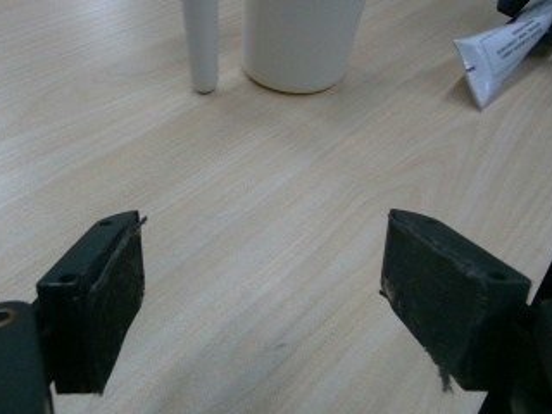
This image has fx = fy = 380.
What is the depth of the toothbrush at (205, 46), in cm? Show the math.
Real span ≈ 1.7 cm
Edge pixels: (188, 46), (218, 46)
Span in pixels = 218 - 188 = 30 px
Depth = focal length × real span / span in pixels = 380 × 1.7 / 30 = 21.5 cm
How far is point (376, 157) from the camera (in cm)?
20.4
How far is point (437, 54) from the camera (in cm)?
29.0
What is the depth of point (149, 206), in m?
0.17
